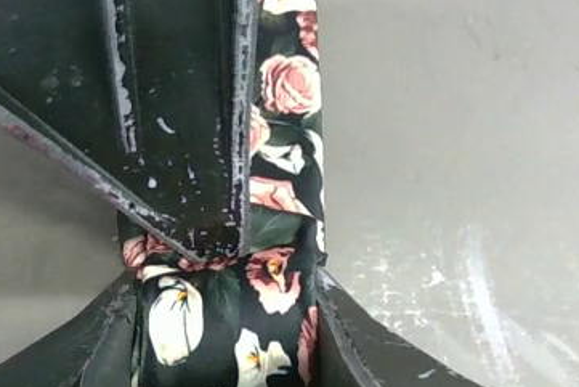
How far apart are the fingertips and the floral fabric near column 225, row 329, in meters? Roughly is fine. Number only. 0.03
